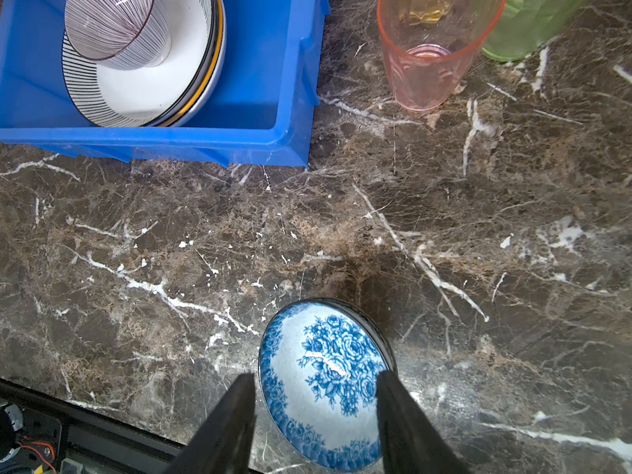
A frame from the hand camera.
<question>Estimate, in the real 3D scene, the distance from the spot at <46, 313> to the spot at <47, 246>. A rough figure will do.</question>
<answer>4 in.</answer>
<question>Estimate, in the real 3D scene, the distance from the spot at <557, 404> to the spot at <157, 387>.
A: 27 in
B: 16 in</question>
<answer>B</answer>
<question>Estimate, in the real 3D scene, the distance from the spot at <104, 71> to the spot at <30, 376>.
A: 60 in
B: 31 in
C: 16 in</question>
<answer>C</answer>
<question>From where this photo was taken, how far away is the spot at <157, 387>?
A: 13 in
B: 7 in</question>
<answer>A</answer>
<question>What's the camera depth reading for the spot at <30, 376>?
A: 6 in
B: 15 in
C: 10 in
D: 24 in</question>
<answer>B</answer>
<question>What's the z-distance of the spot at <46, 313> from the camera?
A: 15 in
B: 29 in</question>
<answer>A</answer>
